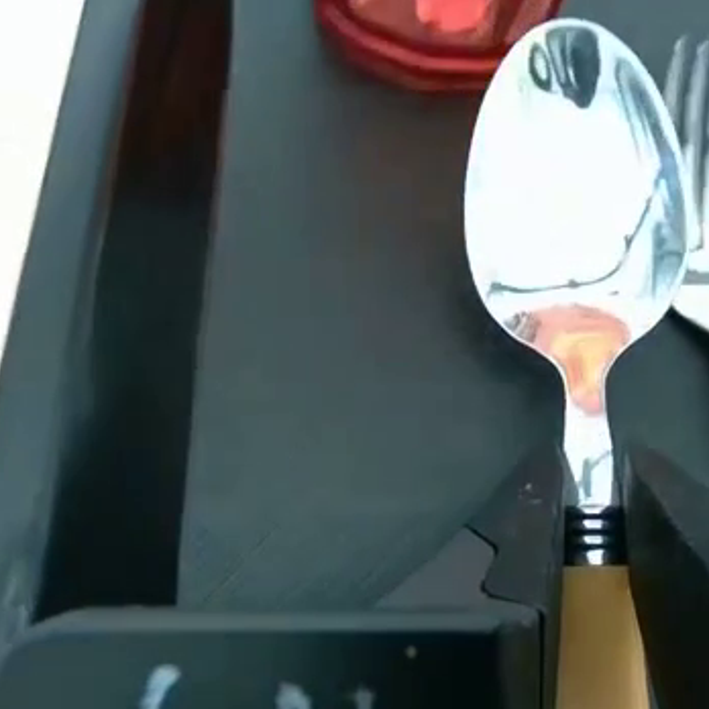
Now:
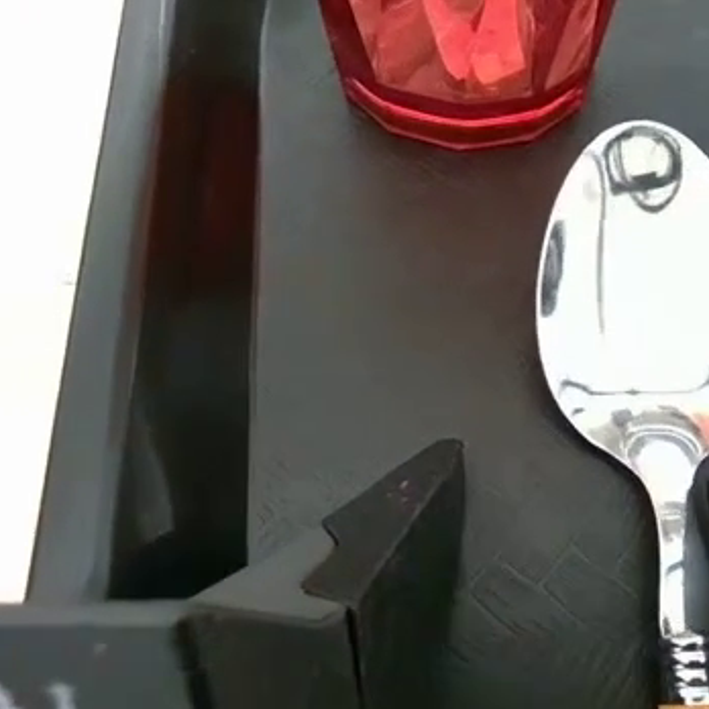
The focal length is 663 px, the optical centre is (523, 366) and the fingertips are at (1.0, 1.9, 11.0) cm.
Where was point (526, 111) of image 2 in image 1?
[483, 59]
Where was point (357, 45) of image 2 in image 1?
out of view
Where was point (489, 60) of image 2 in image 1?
[454, 9]
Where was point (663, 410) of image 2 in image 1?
[580, 309]
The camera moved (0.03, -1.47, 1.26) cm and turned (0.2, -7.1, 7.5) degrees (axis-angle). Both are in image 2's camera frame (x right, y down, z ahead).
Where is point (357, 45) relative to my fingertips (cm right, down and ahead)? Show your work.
Same point in image 1: out of view, so can't triangulate
Estimated depth ≈ 13.4 cm
Right of the camera = (x - centre x) * depth / focal length = (357 - 523) * 13.4 / 663 = -3.4 cm
Down from the camera = (y - centre y) * depth / focal length = (45 - 366) * 13.4 / 663 = -6.5 cm
From the fingertips = (right, down, depth) - fingertips = (-3.4, -6.5, 13.4) - (1.0, 1.9, 11.0) = (-4.4, -8.4, 2.4) cm
Between the fingers? no
